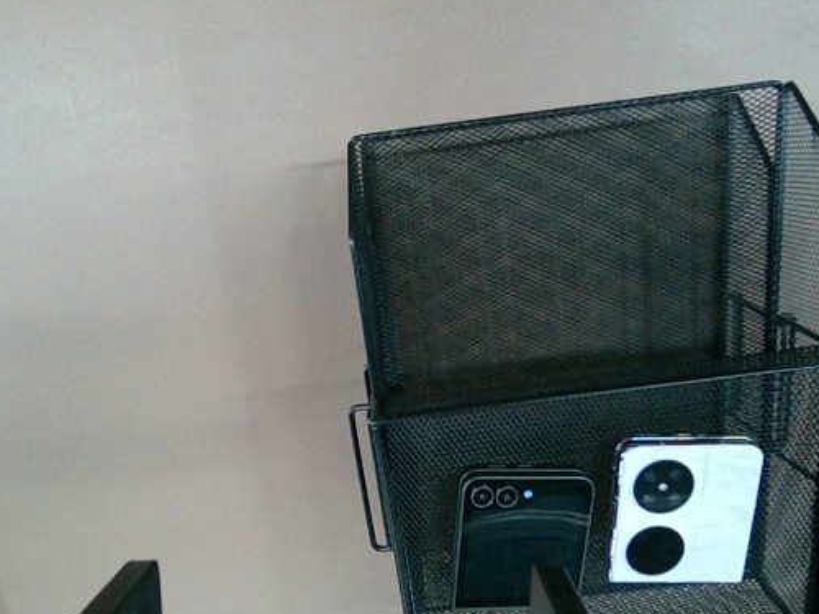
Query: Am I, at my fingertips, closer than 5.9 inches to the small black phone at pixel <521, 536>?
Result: nope
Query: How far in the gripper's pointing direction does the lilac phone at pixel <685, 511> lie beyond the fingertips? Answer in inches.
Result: 6.7 inches
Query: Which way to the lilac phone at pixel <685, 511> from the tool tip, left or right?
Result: right
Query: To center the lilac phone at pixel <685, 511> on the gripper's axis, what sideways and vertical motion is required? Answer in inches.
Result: 6.7 inches right, 1.8 inches down
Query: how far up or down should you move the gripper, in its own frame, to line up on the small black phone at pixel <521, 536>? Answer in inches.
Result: 2.4 inches down
